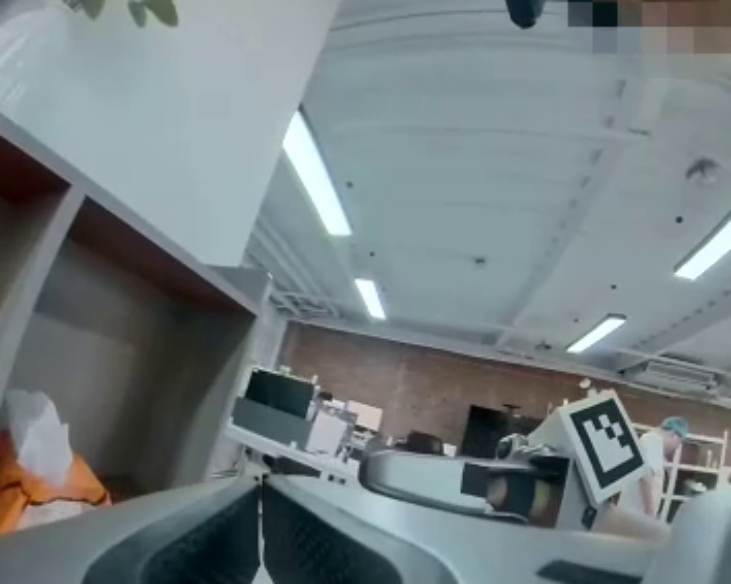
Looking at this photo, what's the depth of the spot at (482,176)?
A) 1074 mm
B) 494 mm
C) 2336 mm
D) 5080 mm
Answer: C
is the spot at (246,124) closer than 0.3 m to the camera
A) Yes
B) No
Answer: B
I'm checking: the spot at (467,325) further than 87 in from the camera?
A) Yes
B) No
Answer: A
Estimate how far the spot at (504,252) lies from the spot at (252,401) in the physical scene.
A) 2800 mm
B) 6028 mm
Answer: A
